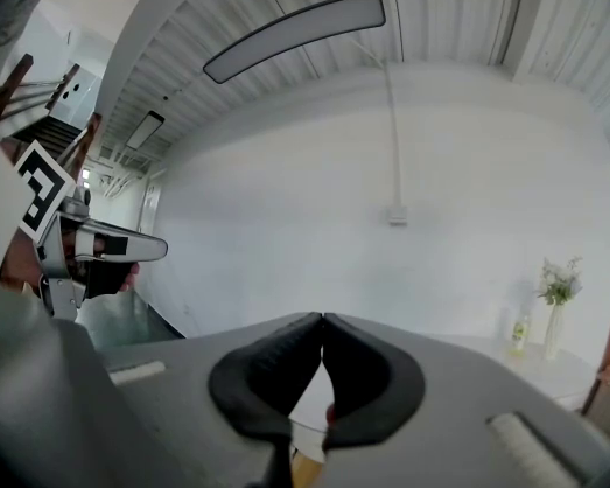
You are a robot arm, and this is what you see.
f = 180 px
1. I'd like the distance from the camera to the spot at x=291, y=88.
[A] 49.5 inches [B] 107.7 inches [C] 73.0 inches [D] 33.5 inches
[A]
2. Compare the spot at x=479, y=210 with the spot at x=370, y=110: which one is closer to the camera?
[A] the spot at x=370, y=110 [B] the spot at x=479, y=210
[B]
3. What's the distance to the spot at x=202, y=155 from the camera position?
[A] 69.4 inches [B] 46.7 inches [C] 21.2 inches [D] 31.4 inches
[A]
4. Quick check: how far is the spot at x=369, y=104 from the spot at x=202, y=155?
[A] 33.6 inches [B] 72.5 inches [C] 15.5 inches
[B]
